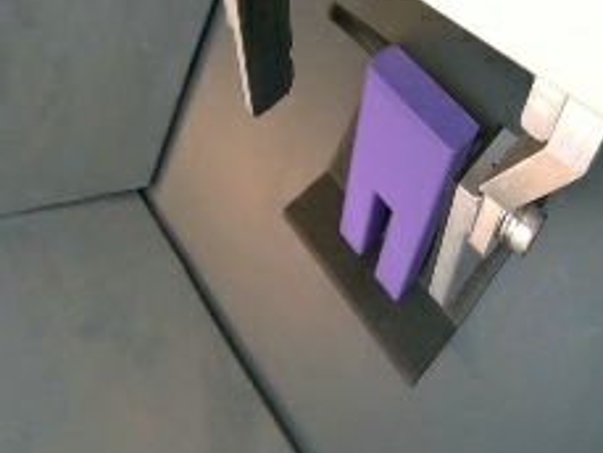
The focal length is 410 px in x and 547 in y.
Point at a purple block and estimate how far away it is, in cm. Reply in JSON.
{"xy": [412, 138], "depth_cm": 18.6}
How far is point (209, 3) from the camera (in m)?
0.339
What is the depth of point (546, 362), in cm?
23.3
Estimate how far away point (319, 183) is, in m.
0.288
